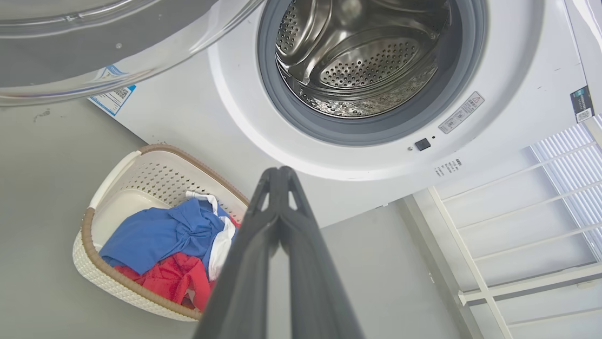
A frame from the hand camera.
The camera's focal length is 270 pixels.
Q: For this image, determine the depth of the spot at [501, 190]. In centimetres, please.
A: 171.4 cm
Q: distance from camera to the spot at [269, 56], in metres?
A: 0.422 m
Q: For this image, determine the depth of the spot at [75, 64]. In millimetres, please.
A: 226 mm
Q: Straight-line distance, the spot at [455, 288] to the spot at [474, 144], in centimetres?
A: 174.2 cm
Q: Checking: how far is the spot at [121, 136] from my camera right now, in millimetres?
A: 549 mm
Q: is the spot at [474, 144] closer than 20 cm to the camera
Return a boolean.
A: false
